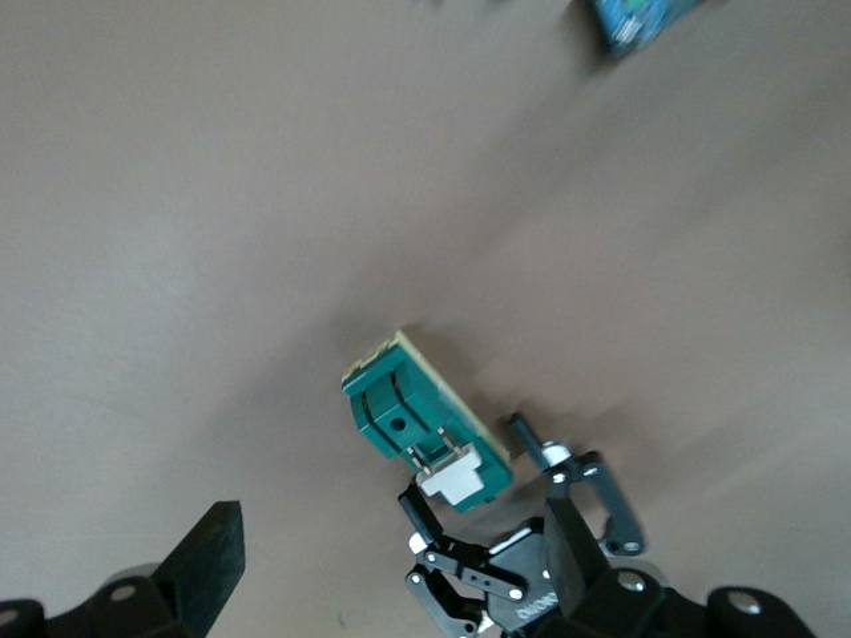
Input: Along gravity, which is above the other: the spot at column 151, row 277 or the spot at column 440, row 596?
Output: The spot at column 440, row 596.
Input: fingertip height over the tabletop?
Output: 15.8 cm.
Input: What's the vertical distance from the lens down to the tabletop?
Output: 28.6 cm.
